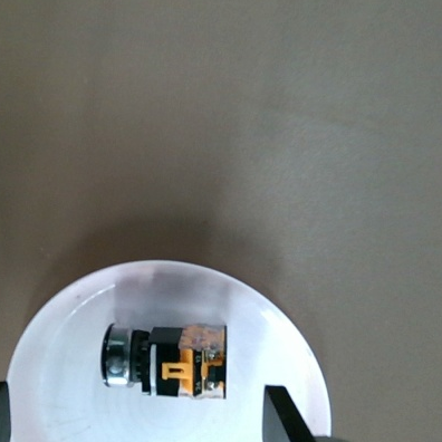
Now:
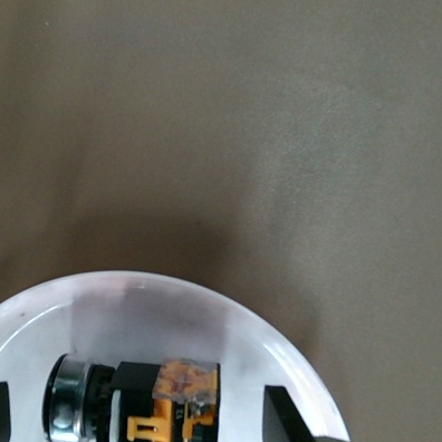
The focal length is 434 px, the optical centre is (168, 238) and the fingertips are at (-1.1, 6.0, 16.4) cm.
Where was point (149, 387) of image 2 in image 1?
[175, 341]
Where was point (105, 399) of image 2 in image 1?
[145, 350]
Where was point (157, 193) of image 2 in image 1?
[174, 202]
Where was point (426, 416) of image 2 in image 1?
[381, 357]
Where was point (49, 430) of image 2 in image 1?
[106, 375]
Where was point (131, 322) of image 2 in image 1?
[159, 296]
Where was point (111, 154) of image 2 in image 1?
[137, 175]
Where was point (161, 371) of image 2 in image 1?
[183, 331]
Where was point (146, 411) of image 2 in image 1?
[175, 358]
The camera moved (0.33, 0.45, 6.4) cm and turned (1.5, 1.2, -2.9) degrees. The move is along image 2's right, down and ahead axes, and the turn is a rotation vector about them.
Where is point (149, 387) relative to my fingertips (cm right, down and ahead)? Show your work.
Same point in image 1: (175, 341)
Lens distortion: small
Without the rotation = (175, 341) rotated by (-1.5, -1.2, 2.9) degrees = (160, 353)
Parallax in y = 353 - 387 = -34 px
Pixels from centre = 353 - 238 = 115 px
Depth = (focal length × move down - pixels from centre × move ahead) / parallax = (434 × 0.45 - 115 × 6.4) / (-34) = (195.3 - 736) / (-34) = -540.7 / (-34) = 15.9 cm
Right of the camera = (x - centre x) × depth / focal length = (149 - 168) × 15.9 / 434 = -0.7 cm
Down from the camera = (y - centre y) × depth / focal length = (387 - 238) × 15.9 / 434 = 5.5 cm
From the fingertips = (right, down, depth) - fingertips = (-0.7, 5.5, 15.9) - (-1.1, 6.0, 16.4) = (0.4, -0.5, -0.5) cm
Would closing now pinch that exact spot? yes
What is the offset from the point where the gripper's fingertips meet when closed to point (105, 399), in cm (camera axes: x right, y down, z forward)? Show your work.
Same point in image 1: (145, 350)
Lens distortion: small
Without the rotation = (145, 350) rotated by (-1.5, -1.2, 2.9) degrees = (130, 361)
Parallax in y = 361 - 399 = -38 px
Pixels from centre = 361 - 238 = 123 px
Depth = (focal length × move down - pixels from centre × move ahead) / parallax = (434 × 0.45 - 123 × 6.4) / (-38) = (195.3 - 787.2) / (-38) = -591.9 / (-38) = 15.6 cm
Right of the camera = (x - centre x) × depth / focal length = (105 - 168) × 15.6 / 434 = -2.3 cm
Down from the camera = (y - centre y) × depth / focal length = (399 - 238) × 15.6 / 434 = 5.8 cm
From the fingertips = (right, down, depth) - fingertips = (-2.3, 5.8, 15.6) - (-1.1, 6.0, 16.4) = (-1.2, -0.2, -0.8) cm
Would closing now pinch that exact spot? yes
